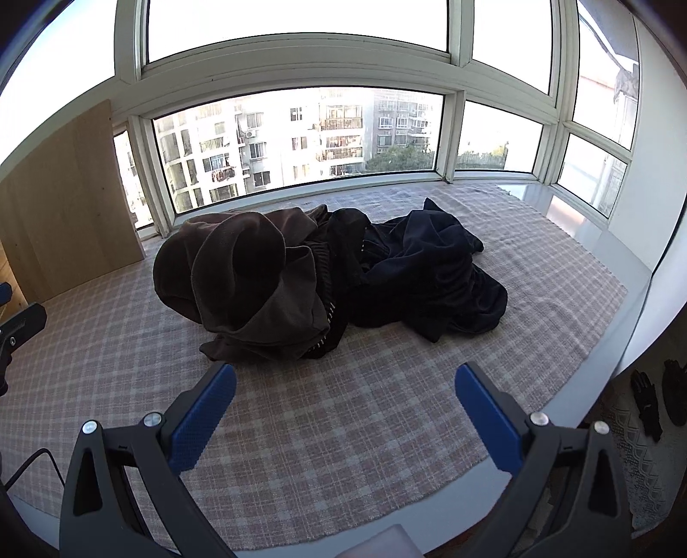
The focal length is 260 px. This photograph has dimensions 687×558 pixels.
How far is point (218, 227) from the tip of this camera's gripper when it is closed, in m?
0.151

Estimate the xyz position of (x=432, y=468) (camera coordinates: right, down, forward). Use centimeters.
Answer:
(9.8, 20.1, 23.2)

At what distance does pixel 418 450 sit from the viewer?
250 mm

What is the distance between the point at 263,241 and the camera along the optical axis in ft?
0.786

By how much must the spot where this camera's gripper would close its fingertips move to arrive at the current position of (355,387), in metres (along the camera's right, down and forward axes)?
(0.013, 0.088, 0.183)

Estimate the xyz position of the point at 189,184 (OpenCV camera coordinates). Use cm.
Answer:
(-41.4, -27.6, 58.4)

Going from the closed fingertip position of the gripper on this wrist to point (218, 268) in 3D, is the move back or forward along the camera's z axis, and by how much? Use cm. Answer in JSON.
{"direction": "forward", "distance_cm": 7.3}

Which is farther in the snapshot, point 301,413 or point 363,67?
point 363,67

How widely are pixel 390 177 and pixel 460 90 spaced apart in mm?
388

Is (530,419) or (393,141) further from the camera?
(393,141)

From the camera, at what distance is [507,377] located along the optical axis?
0.308m

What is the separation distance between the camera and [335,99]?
0.578m

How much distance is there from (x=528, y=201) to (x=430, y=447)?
3.148 ft

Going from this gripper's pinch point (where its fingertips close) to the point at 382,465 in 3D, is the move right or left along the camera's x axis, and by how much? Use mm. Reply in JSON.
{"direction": "right", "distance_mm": 41}

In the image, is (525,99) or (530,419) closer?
(530,419)

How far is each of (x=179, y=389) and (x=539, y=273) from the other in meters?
0.714

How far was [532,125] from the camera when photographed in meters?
0.823

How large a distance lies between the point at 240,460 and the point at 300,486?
75 millimetres

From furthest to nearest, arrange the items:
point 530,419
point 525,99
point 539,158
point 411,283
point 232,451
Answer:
point 539,158 > point 525,99 > point 411,283 > point 232,451 > point 530,419

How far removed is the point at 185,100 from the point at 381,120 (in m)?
0.540

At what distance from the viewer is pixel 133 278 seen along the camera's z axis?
0.464 meters

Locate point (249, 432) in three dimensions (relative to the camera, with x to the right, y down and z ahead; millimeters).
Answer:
(-111, 171, 263)

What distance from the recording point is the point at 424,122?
0.704m

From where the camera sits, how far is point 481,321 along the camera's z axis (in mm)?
360

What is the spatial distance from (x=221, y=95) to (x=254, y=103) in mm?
94

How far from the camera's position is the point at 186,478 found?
0.679 ft

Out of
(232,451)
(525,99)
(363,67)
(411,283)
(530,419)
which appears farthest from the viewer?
(525,99)
